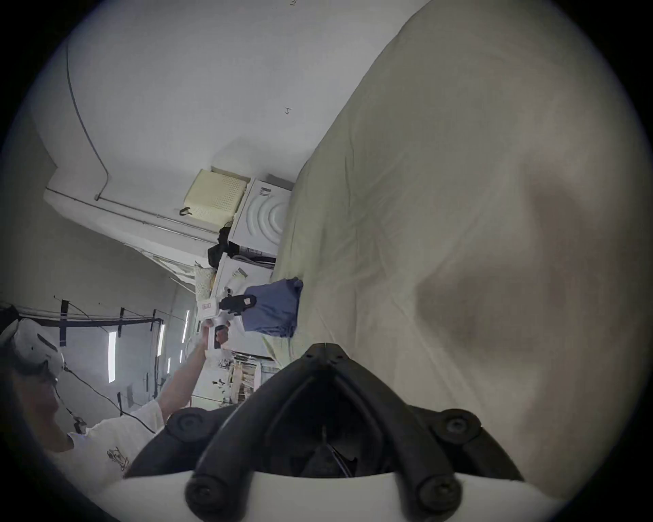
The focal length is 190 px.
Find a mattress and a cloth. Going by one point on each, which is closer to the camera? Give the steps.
Mattress: pixel (466, 240), depth: about 12.4 cm
Cloth: pixel (273, 316), depth: about 49.5 cm
Compare the depths: 12.4 < 49.5
Answer: mattress
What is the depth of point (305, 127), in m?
1.006
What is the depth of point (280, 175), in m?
1.452
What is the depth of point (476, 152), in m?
0.118
